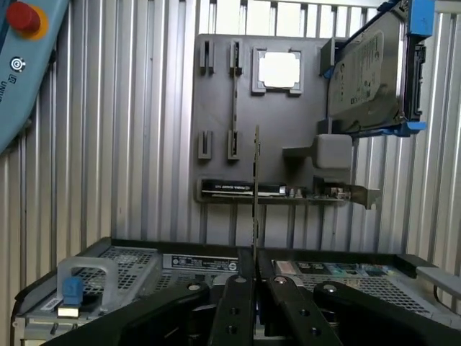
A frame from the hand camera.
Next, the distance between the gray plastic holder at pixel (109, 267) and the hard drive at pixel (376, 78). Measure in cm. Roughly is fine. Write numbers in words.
Twenty-nine centimetres.
